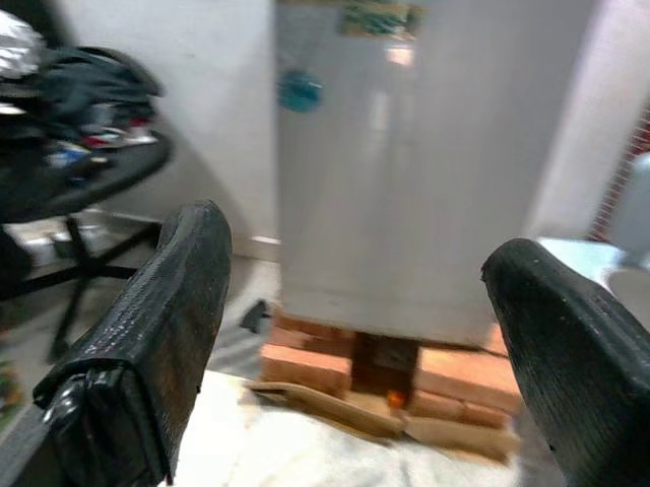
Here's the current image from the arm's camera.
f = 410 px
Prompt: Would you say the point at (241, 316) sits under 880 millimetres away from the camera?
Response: no

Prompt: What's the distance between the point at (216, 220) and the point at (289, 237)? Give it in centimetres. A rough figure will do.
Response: approx. 68 centimetres

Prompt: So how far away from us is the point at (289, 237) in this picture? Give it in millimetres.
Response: approx. 778 millimetres

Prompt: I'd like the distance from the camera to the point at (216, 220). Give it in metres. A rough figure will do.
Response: approx. 0.10 metres

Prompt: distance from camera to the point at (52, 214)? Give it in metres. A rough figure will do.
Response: approx. 0.86 metres

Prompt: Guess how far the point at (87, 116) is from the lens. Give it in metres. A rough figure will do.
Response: approx. 0.95 metres

